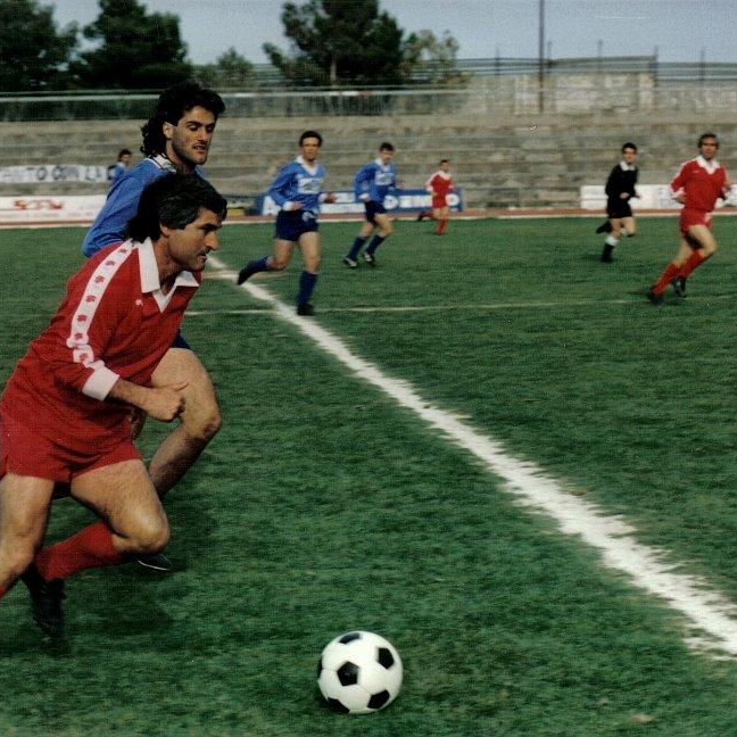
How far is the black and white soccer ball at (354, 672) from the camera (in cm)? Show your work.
Edge pixels: (316, 674), (403, 674)
Actual size ≈ 26.7 cm
Size in pixels = 403 − 316 = 87 px
Focal length ≈ 1220 px
Distance = focal length × actual size ÷ size in pixels = 1220 × 26.7 ÷ 87 = 374.4 cm
